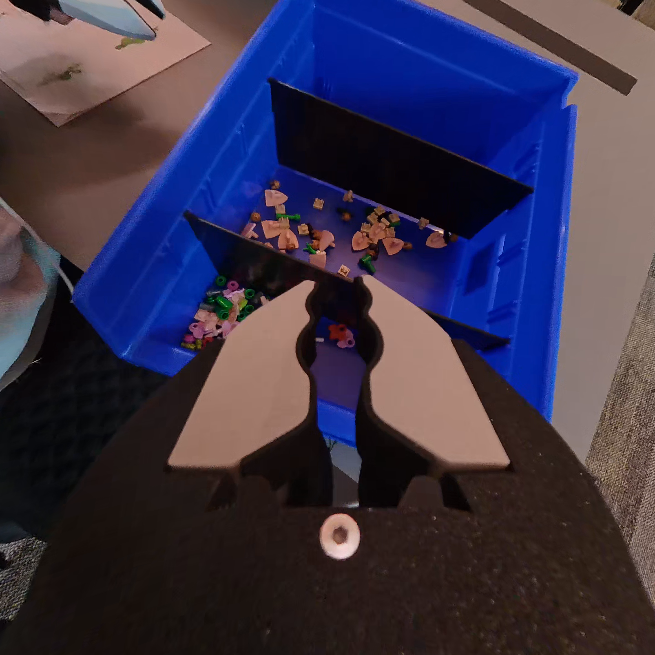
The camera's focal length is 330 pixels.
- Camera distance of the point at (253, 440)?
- Somewhere near 6.9 cm.
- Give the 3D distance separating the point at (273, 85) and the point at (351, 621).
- They're about 26.6 cm apart.
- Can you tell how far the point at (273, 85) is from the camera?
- I'd estimate 21.4 cm.
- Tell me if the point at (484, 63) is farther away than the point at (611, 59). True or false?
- False.
